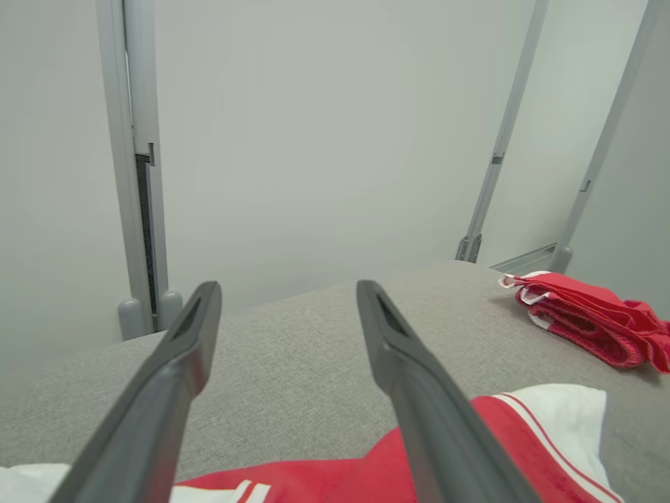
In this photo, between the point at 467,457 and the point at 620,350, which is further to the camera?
the point at 620,350

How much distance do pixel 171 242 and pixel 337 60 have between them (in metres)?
0.456

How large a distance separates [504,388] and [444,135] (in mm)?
771

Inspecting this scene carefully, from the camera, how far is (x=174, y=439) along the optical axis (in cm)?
6.4

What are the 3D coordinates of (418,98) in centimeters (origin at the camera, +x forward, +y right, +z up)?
(83.0, 19.1, 35.4)

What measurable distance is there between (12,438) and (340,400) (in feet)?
0.728

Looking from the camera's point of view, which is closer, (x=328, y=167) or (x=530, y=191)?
(x=328, y=167)

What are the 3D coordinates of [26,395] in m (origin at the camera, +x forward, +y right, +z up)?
(0.224, -0.231, -0.107)

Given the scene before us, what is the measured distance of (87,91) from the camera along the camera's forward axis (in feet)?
1.429

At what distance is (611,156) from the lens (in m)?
1.009

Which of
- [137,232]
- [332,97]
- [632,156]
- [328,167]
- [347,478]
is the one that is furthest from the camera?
[632,156]

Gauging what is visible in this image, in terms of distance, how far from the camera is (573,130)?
135.6 centimetres

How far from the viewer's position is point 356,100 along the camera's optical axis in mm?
723

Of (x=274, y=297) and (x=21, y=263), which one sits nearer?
(x=21, y=263)

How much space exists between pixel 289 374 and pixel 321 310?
0.127 meters

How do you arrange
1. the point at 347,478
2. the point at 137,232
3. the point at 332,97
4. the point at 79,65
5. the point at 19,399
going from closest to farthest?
the point at 347,478 → the point at 19,399 → the point at 79,65 → the point at 137,232 → the point at 332,97

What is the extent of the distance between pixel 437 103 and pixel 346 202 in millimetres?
337

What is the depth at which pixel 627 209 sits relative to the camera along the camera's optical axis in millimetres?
992

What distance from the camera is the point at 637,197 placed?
0.969 metres

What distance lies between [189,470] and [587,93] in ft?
5.356

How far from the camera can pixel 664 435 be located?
28.4cm

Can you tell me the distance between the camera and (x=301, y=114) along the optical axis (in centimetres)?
65.5

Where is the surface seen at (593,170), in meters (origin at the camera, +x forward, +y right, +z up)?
(1.041, 0.730, 0.230)
